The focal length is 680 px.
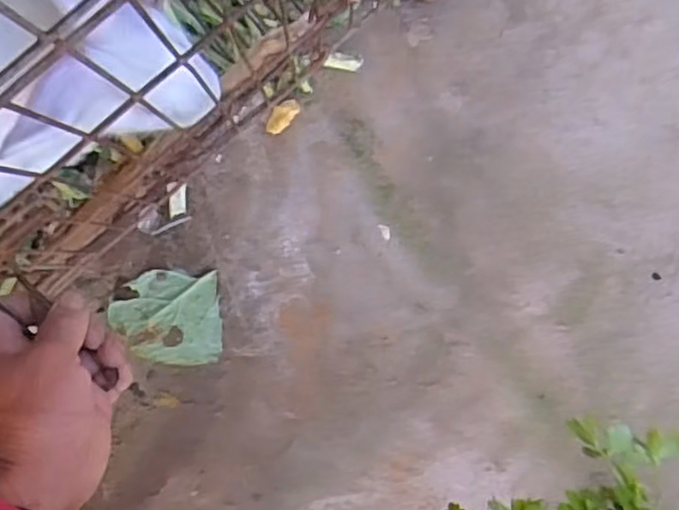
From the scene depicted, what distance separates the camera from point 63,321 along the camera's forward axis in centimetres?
37.1

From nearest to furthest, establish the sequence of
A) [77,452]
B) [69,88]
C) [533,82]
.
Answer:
[77,452] → [69,88] → [533,82]

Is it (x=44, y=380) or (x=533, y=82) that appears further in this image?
(x=533, y=82)

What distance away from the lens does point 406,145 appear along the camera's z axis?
660 millimetres

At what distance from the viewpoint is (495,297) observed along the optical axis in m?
0.670

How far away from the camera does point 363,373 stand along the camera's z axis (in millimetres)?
681

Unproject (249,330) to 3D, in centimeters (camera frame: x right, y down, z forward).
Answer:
(-9.1, 7.6, 68.2)

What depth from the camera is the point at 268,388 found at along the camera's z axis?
68.3 cm

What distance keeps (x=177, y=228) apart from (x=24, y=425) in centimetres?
37.3

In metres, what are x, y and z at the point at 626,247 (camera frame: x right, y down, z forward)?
(0.276, -0.007, 0.658)

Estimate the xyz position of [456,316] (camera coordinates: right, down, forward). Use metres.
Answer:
(0.115, 0.061, 0.673)

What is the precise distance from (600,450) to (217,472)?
45.6 centimetres

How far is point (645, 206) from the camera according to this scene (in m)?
0.652

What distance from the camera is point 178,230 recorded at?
676 millimetres

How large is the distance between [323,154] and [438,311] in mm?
192

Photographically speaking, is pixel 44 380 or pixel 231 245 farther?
pixel 231 245

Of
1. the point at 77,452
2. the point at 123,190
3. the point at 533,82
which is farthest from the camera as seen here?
the point at 533,82

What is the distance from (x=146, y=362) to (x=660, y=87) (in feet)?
1.848

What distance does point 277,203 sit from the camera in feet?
2.203

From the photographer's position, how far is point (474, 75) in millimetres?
655

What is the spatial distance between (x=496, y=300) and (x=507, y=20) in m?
0.269

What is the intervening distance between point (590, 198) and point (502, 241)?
3.61 inches

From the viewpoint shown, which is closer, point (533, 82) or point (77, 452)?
point (77, 452)
